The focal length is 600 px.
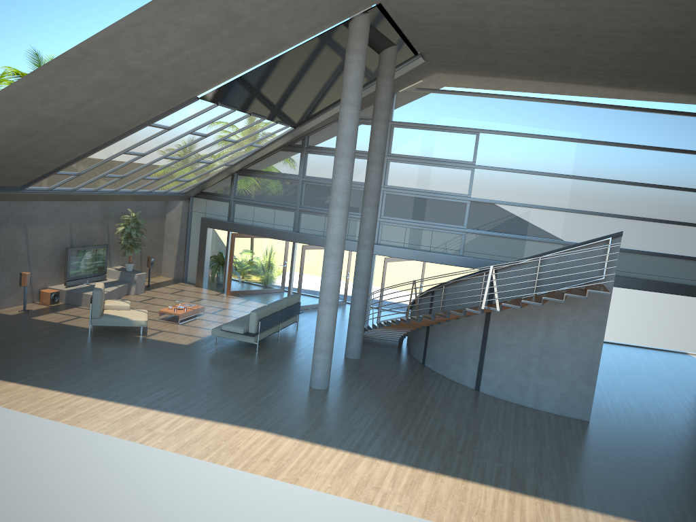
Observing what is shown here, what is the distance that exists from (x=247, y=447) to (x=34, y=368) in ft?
15.7

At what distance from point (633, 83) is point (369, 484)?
12064 millimetres

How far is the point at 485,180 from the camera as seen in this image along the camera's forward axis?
1653 centimetres

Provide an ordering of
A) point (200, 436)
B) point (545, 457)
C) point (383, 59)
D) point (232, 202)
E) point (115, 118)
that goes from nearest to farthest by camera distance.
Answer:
point (200, 436)
point (545, 457)
point (115, 118)
point (383, 59)
point (232, 202)

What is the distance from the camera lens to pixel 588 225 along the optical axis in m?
16.3

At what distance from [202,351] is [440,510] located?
7015 millimetres

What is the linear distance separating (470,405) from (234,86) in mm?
7664

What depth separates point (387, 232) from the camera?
17.3 meters

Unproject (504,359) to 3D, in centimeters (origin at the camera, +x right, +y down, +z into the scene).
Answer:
(313, 196, 1204)

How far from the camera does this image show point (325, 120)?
17033 millimetres

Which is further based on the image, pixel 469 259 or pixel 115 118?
pixel 469 259

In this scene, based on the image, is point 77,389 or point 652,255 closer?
point 77,389

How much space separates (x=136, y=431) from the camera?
8.86 metres

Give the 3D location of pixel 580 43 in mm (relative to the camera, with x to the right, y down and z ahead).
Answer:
(4513, -4223, 11685)

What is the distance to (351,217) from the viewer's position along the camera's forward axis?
17.5 m

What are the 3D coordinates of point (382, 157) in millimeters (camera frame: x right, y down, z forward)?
(750, -2265, 13169)

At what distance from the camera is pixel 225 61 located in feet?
34.5

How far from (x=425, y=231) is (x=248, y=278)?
603 cm

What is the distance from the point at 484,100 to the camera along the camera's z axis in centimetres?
1632

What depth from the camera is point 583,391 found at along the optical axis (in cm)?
1140

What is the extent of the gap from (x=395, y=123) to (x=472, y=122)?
6.98ft

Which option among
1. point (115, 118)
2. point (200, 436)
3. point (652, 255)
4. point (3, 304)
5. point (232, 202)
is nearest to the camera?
point (200, 436)

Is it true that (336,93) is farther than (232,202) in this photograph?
No
